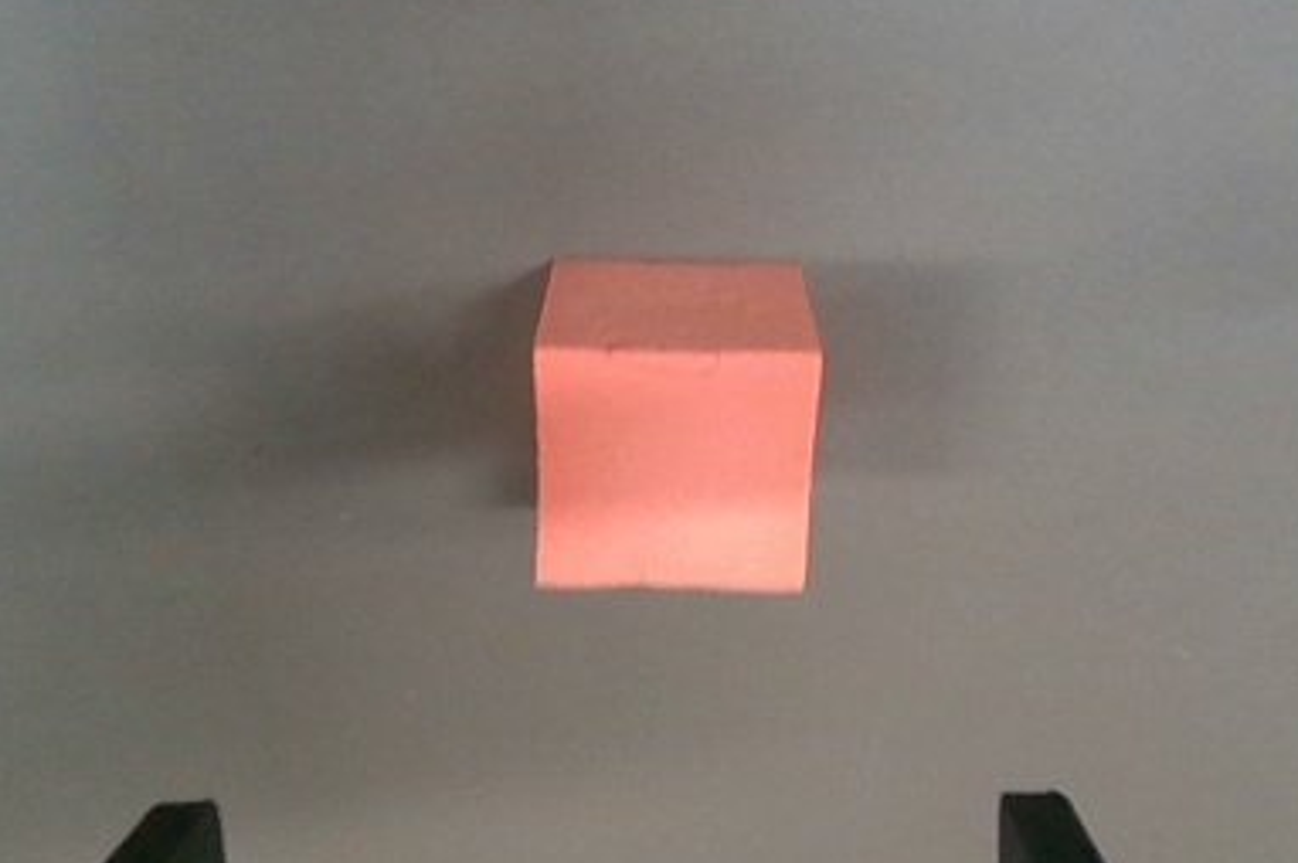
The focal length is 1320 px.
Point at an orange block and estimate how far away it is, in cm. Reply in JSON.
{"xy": [674, 368], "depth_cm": 28.8}
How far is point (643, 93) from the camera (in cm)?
32.6
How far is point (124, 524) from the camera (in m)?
0.37
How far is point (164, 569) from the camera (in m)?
0.38
